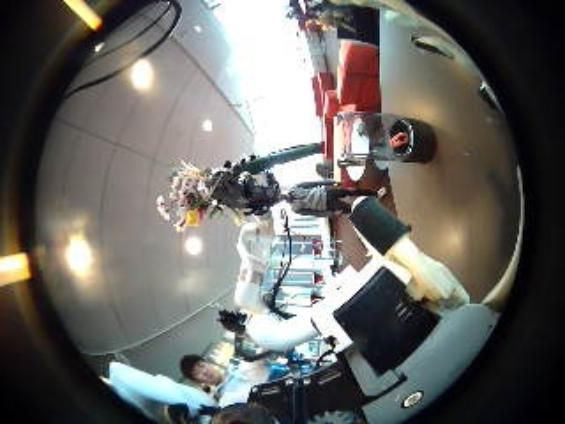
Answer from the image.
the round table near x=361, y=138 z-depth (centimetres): 24.7
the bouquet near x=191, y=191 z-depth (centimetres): 34.1
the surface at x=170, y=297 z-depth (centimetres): 124.8
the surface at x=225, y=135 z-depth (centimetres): 289.4
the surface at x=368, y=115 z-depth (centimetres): 21.6
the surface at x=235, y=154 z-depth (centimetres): 335.5
